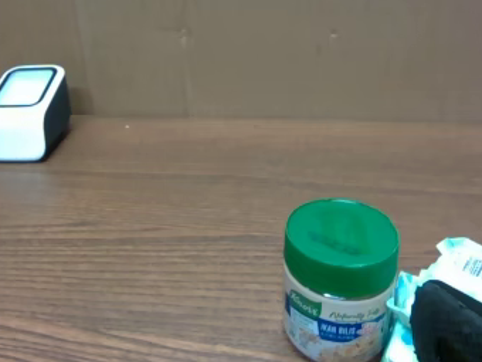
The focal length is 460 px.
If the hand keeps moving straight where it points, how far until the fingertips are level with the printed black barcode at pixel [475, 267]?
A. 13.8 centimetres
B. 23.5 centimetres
A

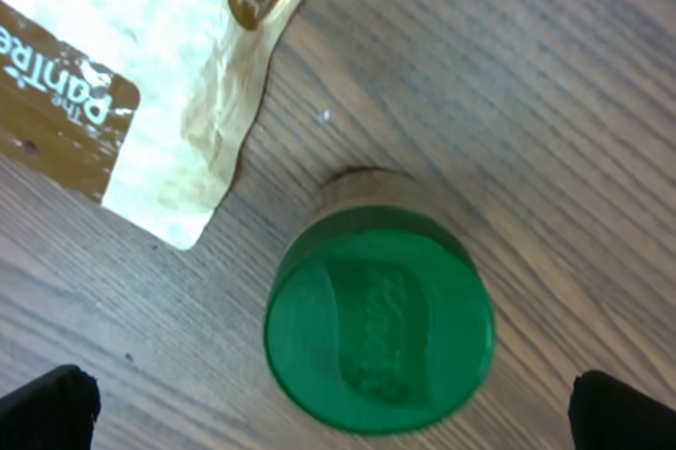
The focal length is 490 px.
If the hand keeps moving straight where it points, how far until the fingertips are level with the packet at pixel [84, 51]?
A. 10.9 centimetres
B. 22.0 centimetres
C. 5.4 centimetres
A

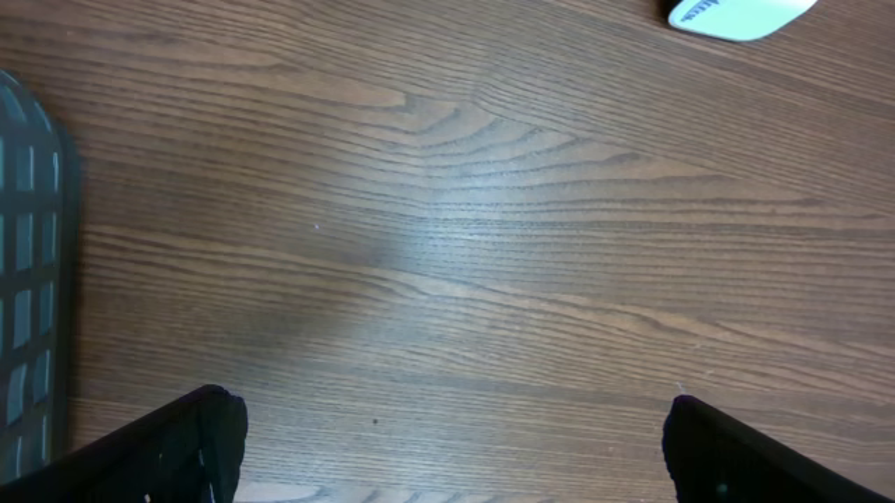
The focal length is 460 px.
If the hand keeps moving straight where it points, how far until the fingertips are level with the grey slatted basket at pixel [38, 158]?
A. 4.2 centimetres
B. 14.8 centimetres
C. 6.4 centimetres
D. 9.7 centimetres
B

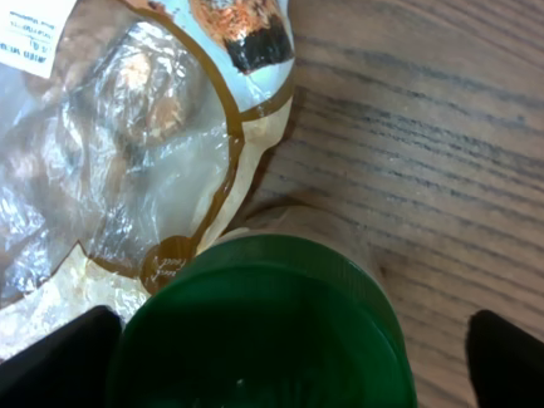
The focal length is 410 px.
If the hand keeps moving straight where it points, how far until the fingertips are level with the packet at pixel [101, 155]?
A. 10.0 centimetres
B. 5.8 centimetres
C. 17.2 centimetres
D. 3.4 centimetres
B

